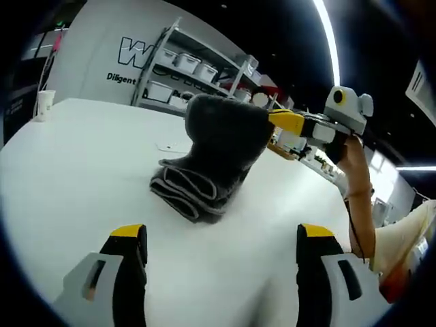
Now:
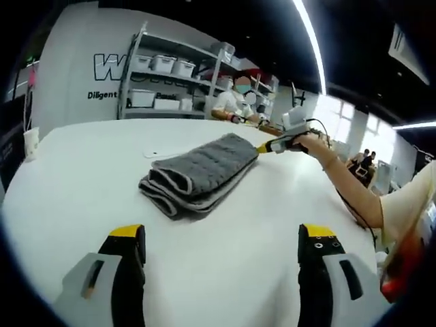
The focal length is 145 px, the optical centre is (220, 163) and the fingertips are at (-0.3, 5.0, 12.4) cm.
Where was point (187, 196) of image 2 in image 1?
[212, 201]
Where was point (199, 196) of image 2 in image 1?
[220, 201]
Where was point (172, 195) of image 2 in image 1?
[195, 199]
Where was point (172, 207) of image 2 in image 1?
[195, 210]
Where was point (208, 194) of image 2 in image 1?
[225, 200]
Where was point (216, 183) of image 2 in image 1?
[230, 190]
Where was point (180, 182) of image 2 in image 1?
[203, 186]
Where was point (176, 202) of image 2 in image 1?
[199, 206]
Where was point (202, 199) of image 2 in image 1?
[221, 204]
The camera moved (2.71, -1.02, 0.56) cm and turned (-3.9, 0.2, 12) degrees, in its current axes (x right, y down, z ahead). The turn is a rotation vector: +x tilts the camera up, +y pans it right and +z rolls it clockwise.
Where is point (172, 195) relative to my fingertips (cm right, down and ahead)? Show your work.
Same point in image 1: (195, 199)
Lens distortion: too large to triangulate
Depth ~ 18.2 cm
Right of the camera ~ -6.4 cm
Down from the camera ~ 4.3 cm
From the fingertips = (right, down, depth) - fingertips = (-6.4, 4.3, 18.2) - (-0.3, 5.0, 12.4) = (-6.1, -0.7, 5.8) cm
Would closing now pinch that exact spot? no
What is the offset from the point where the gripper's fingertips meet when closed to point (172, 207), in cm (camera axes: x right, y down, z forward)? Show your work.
Same point in image 1: (195, 210)
Lens distortion: too large to triangulate
Depth ~ 17.6 cm
Right of the camera ~ -6.3 cm
Down from the camera ~ 5.8 cm
From the fingertips = (right, down, depth) - fingertips = (-6.3, 5.8, 17.6) - (-0.3, 5.0, 12.4) = (-6.0, 0.8, 5.2) cm
Would closing now pinch that exact spot? no
